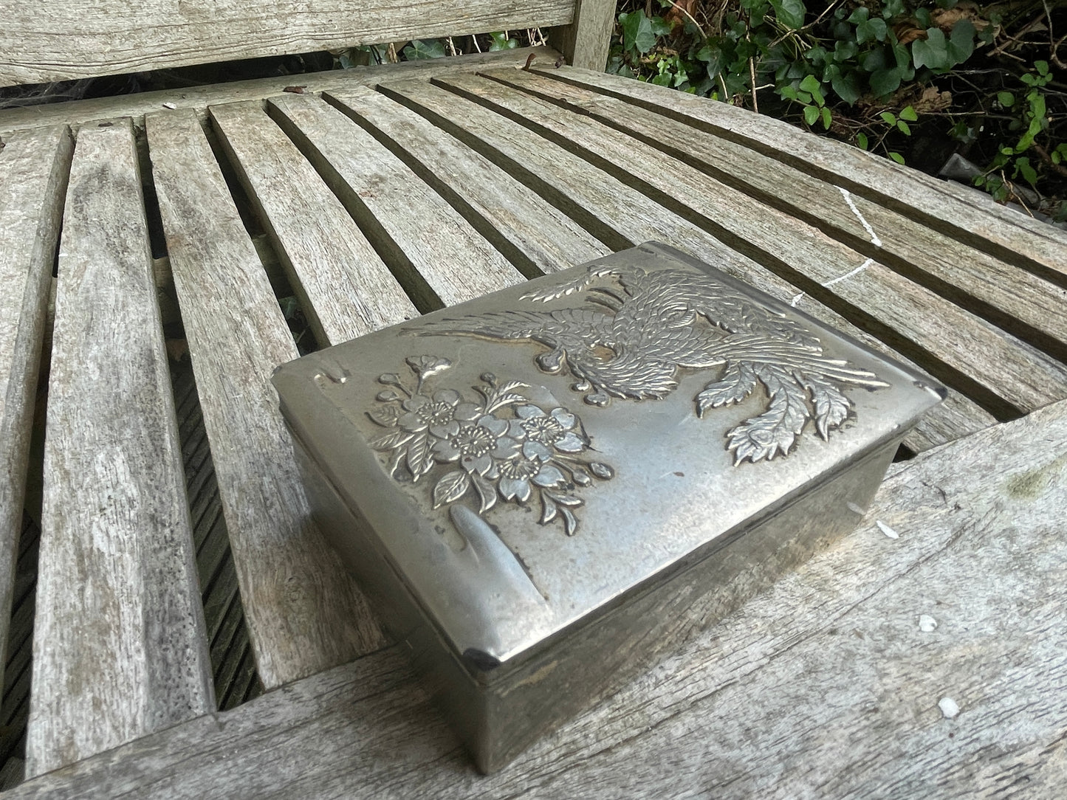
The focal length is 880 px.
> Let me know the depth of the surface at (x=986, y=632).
304 mm
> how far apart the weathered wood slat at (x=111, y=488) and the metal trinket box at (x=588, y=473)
192 mm
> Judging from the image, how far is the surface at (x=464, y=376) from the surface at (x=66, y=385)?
202 mm
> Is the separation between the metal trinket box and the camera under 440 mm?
yep
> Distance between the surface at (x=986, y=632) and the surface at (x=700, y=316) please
149 mm
